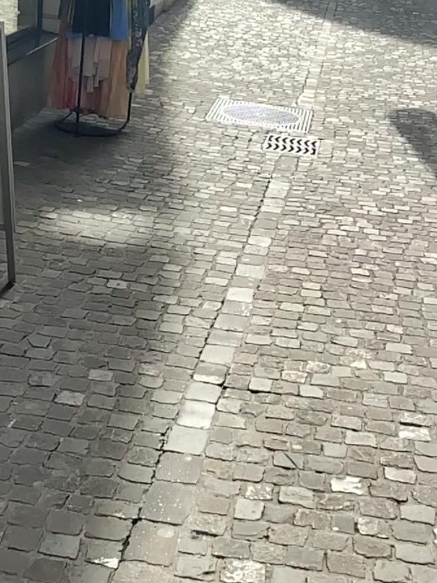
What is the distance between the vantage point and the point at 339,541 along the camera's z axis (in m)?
2.85

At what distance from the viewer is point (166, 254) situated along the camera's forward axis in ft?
15.9

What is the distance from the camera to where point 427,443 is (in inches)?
135

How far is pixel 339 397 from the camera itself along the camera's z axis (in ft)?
12.1

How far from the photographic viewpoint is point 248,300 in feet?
14.5

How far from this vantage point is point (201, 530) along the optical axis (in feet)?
9.33

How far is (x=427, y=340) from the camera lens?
4.24 metres

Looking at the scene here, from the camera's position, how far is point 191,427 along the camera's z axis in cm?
339
